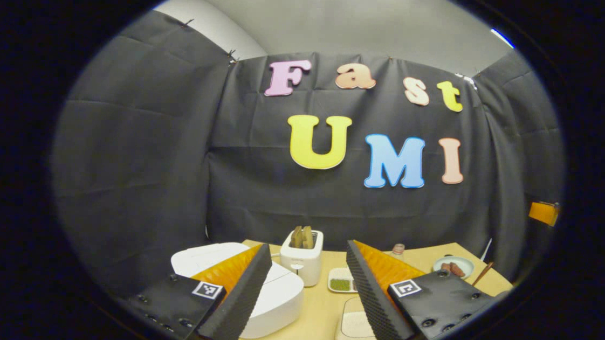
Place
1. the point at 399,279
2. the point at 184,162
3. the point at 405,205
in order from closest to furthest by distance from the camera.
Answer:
1. the point at 399,279
2. the point at 184,162
3. the point at 405,205

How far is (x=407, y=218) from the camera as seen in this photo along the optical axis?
720 mm

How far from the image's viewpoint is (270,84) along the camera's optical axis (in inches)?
34.66

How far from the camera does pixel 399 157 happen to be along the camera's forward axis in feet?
2.46

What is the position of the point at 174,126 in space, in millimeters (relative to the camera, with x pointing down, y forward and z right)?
(-219, 587, -572)

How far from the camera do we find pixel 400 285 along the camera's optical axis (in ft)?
0.19

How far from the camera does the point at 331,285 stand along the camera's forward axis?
426mm

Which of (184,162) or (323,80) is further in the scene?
(323,80)

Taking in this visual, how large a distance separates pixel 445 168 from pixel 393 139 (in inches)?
14.34

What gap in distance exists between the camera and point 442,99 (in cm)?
71.2

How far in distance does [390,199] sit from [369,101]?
582mm

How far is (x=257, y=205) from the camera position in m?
0.82

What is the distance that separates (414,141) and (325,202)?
58.0 cm

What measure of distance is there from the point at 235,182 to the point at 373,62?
1144 millimetres

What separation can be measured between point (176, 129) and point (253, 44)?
6.944 feet

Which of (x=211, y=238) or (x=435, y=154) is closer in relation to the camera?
(x=435, y=154)

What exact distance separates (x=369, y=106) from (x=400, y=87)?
0.28 metres

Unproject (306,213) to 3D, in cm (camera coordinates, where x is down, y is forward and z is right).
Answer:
(23.3, 79.4, 1.8)

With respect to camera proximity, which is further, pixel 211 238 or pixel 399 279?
pixel 211 238

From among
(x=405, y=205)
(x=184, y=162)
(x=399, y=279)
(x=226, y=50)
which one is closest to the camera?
(x=399, y=279)

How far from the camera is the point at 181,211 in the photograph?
24.57 inches

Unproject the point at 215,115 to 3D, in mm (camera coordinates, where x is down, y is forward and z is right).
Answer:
(-349, 835, -493)

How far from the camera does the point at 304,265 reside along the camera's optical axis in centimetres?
42.1
